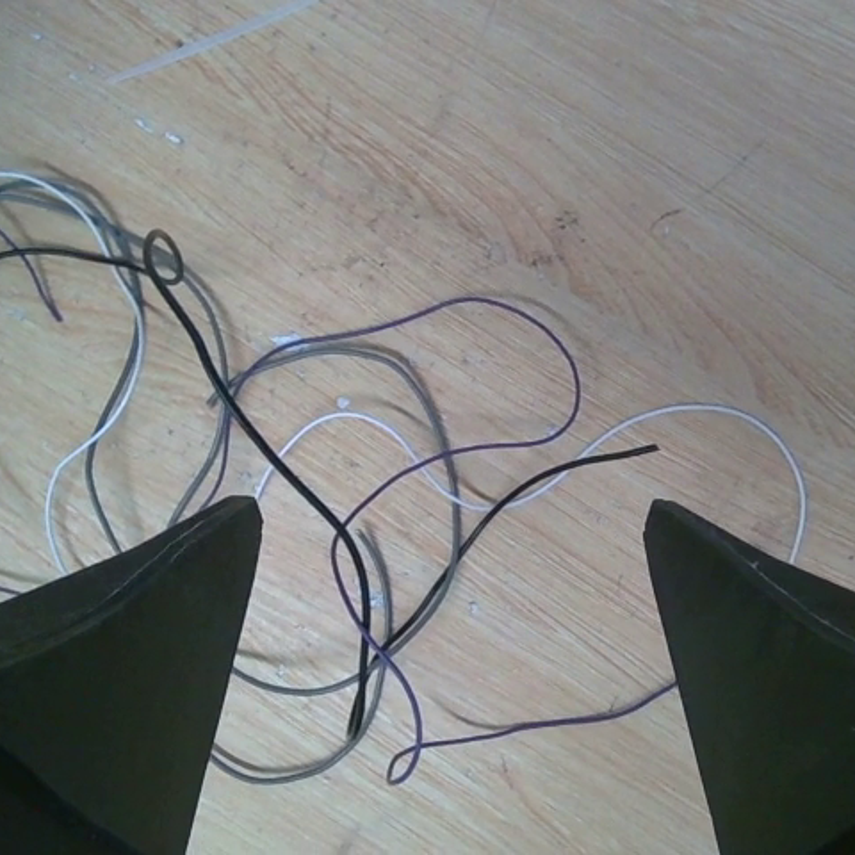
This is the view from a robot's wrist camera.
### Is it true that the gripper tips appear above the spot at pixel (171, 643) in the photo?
Yes.

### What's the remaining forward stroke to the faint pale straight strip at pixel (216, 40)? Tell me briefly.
Still 248 mm.

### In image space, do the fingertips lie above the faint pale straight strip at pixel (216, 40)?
No.

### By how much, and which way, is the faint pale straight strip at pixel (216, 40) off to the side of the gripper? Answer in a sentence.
It's 108 mm to the left.

